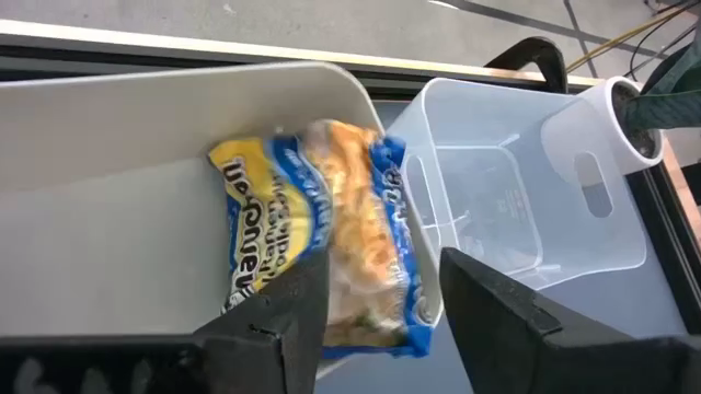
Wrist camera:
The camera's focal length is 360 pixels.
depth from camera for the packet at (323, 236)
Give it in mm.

Roughly 158 mm from the viewpoint.

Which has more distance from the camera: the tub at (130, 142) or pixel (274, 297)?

It would be the tub at (130, 142).

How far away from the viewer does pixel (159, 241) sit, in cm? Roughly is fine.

Approximately 18 cm.

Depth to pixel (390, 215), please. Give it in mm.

Its depth is about 159 mm.

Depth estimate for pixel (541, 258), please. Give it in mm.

It's 328 mm away.

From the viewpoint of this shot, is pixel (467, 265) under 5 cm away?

No

